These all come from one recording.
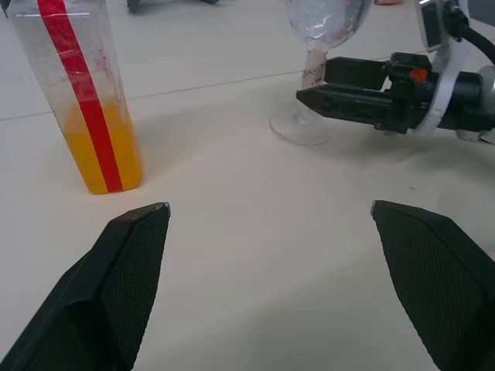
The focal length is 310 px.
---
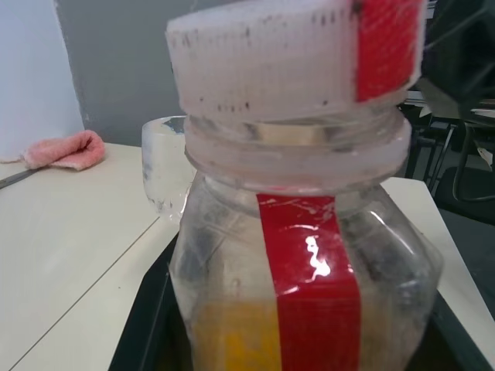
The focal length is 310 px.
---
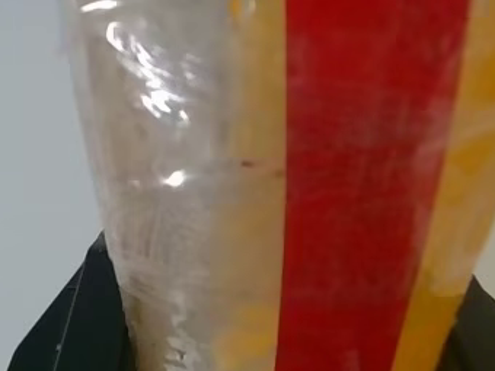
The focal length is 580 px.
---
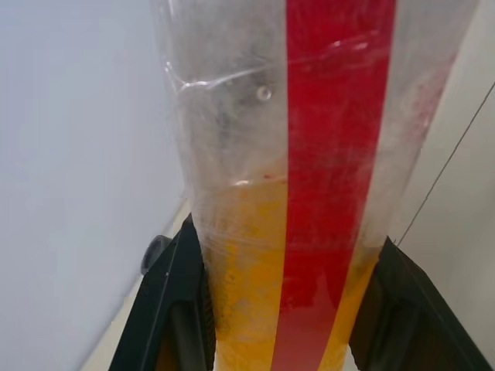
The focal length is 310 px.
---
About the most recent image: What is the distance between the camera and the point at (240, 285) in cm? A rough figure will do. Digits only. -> 6
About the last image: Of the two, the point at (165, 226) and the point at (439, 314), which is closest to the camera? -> point at (439, 314)
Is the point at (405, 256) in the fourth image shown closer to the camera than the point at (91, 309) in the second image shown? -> yes
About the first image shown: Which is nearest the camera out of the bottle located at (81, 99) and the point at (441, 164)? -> bottle located at (81, 99)
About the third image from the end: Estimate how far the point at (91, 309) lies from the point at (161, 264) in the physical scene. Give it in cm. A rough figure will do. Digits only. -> 25
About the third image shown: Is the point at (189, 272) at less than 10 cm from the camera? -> yes
